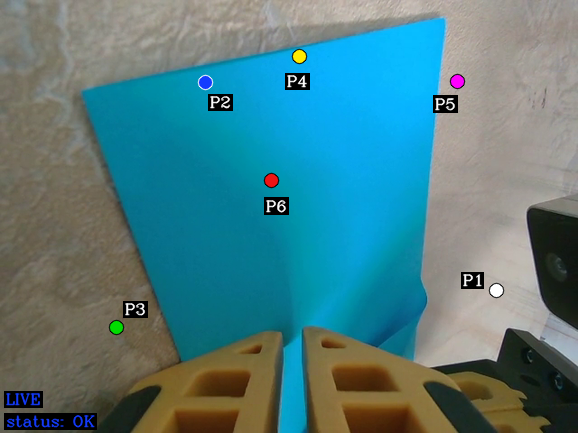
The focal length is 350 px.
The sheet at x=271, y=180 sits 0.07 meters from the camera.
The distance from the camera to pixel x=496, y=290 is 0.25 meters.
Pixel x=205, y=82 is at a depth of 0.06 meters.
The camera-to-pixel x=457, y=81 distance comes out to 0.12 meters.
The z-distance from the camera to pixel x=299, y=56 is 0.07 meters.
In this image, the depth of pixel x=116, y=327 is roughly 0.06 meters.
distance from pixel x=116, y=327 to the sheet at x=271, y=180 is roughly 0.04 meters
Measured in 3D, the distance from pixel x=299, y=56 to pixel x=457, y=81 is 0.07 meters.
